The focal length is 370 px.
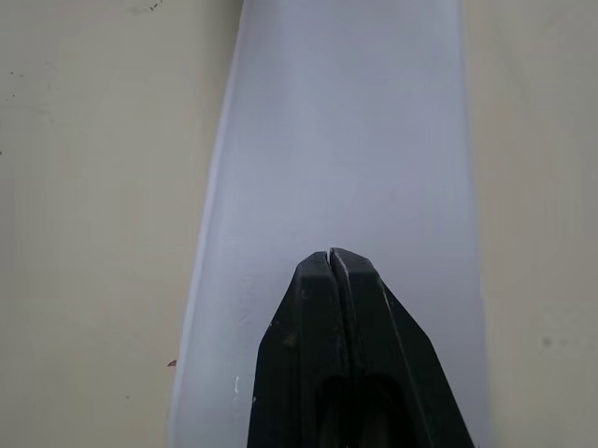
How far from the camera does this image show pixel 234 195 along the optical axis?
4.37 inches

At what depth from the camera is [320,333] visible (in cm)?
6.4

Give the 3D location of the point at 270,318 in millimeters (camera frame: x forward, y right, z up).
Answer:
(99, -6, -25)

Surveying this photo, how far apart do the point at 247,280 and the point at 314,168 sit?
41mm

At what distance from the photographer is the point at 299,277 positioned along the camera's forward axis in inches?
2.99

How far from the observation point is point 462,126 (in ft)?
0.447

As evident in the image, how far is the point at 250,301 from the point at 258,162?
43mm

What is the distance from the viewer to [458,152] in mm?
129

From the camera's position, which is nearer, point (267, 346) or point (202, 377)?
point (267, 346)

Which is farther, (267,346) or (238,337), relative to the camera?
(238,337)

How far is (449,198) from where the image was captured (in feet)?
0.386

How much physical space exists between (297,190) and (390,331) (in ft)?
0.193

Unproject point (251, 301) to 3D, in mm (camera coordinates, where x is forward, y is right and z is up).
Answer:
(100, -11, -21)

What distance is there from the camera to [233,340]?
9.6 cm

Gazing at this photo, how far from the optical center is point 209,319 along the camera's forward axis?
3.90 inches

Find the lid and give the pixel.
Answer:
(347, 140)

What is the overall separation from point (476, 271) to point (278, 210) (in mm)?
65
